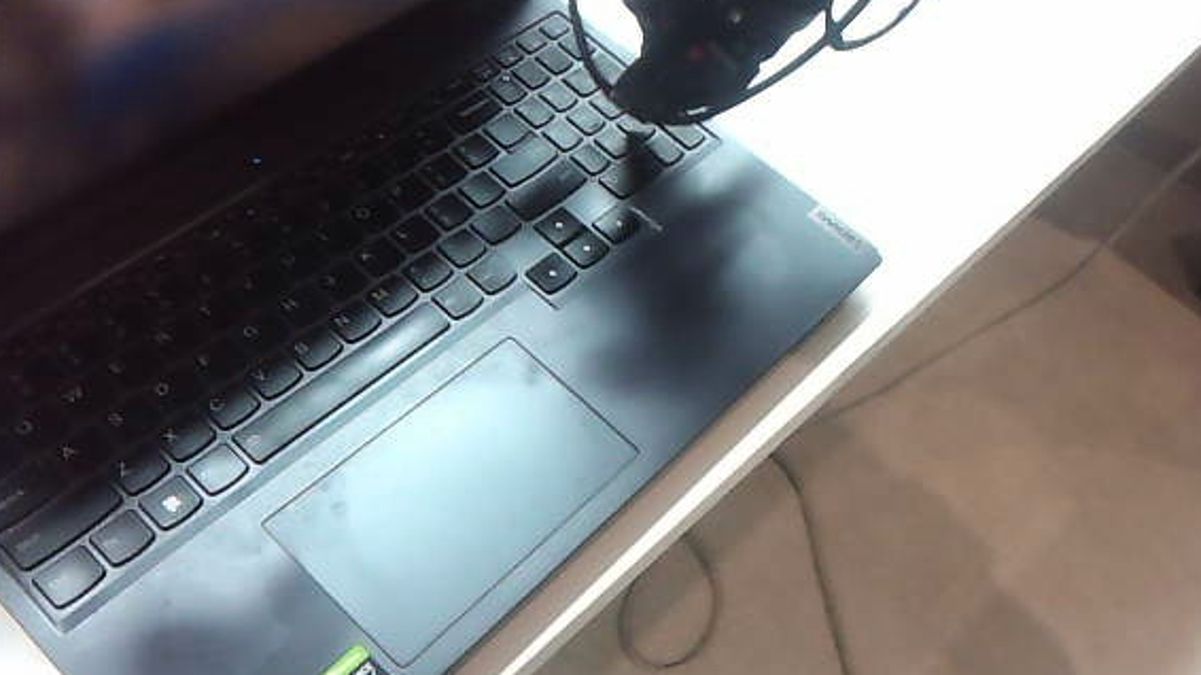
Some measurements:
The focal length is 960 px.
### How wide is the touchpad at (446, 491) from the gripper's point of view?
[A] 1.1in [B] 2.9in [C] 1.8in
[B] 2.9in

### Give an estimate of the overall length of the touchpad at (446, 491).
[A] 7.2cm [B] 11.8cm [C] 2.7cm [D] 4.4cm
[B] 11.8cm

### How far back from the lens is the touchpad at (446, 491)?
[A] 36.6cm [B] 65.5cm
[A] 36.6cm

